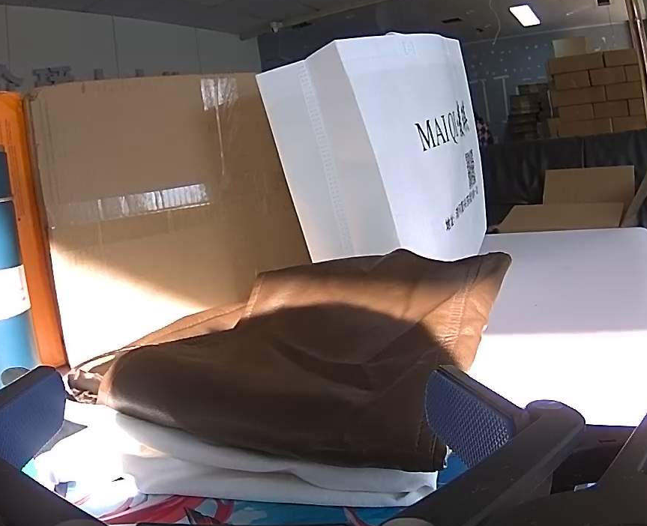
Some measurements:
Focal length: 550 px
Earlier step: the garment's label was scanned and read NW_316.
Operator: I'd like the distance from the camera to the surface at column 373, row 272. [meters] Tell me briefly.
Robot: The surface at column 373, row 272 sits about 0.41 m away.
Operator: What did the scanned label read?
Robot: NW_316
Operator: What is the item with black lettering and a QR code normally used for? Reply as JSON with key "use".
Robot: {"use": "carrying purchased goods"}
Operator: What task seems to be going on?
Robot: The gripper seems to be handling folded clothes, perhaps to pack them.
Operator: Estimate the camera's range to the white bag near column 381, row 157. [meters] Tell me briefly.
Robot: Around 0.49 m.
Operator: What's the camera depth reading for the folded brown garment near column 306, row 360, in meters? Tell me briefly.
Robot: I'd estimate 0.32 m.
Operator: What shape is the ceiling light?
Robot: The ceiling light is rectangular.
